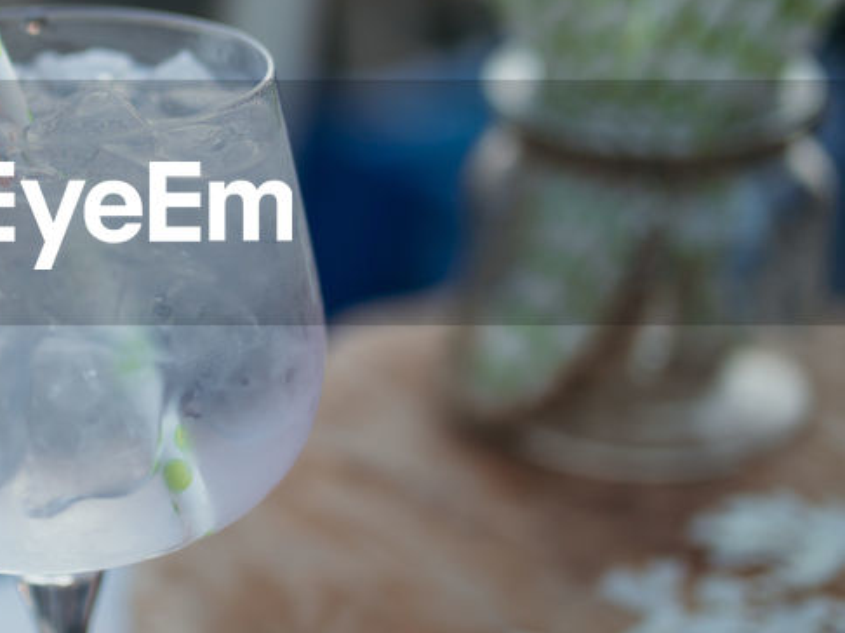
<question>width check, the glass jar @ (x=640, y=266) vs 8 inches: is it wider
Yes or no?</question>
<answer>no</answer>
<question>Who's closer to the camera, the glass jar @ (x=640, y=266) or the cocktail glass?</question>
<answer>cocktail glass</answer>
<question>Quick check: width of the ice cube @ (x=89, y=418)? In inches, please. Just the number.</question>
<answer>1.0</answer>
